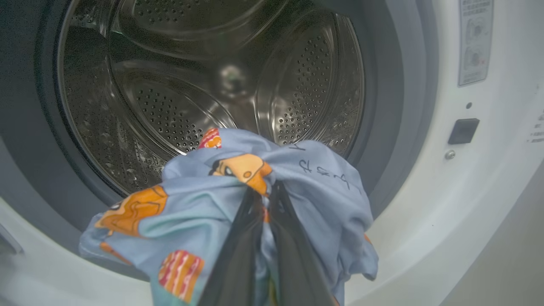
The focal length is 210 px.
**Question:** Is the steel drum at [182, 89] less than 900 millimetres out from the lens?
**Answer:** Yes.

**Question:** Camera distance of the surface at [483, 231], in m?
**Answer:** Around 0.212 metres.

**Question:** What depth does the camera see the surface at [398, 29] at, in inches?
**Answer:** That's 4.8 inches.

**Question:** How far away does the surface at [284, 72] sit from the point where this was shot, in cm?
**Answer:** It's about 43.7 centimetres away.

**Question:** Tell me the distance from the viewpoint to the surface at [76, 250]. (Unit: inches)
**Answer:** Depth: 6.7 inches.

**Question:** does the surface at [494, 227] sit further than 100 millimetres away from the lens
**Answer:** Yes.

